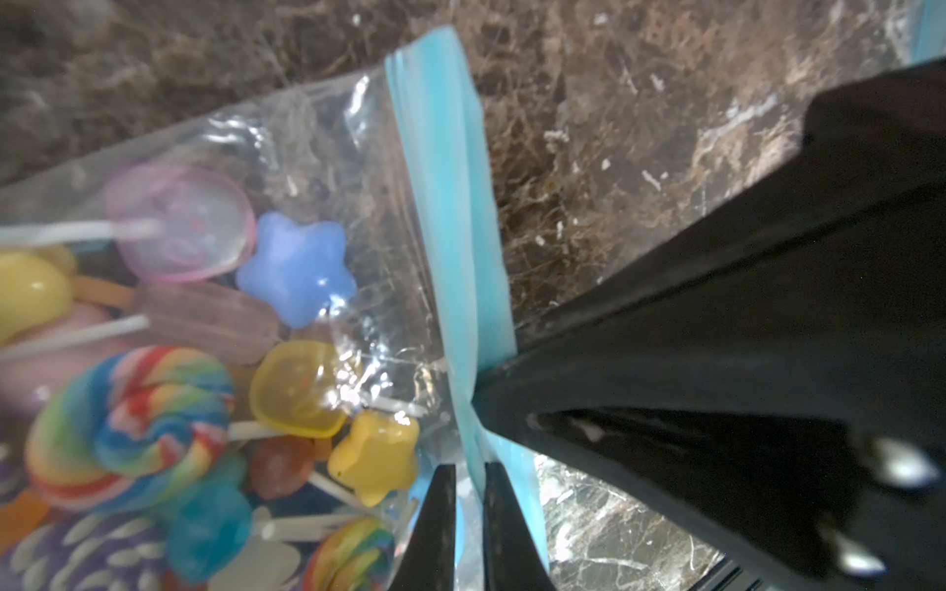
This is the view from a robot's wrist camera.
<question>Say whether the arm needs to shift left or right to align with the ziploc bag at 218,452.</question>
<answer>left</answer>
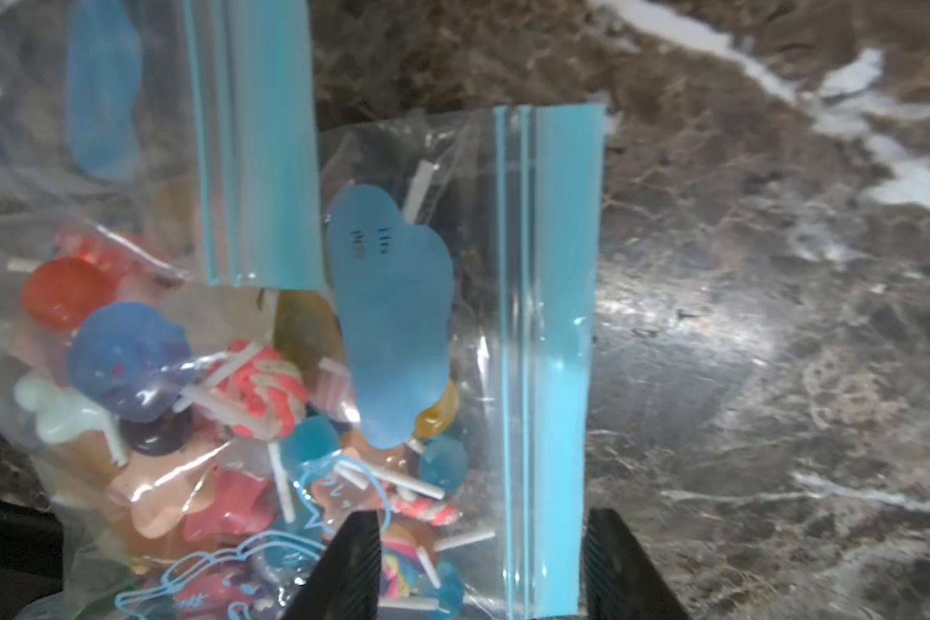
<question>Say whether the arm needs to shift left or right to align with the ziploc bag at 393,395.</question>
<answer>left</answer>
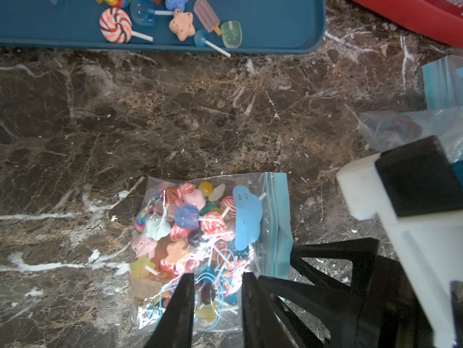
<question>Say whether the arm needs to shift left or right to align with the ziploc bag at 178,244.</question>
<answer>left</answer>
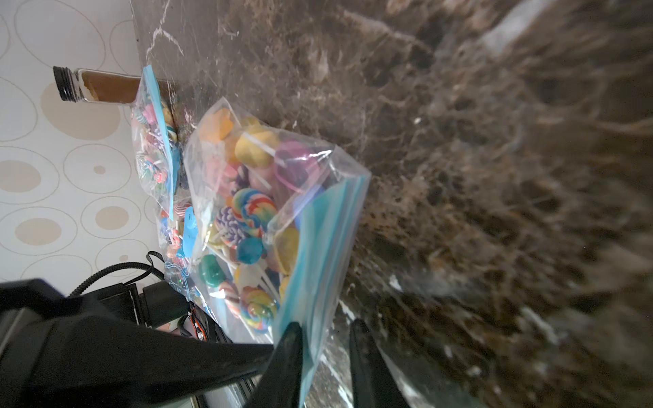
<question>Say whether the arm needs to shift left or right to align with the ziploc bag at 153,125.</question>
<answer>left</answer>
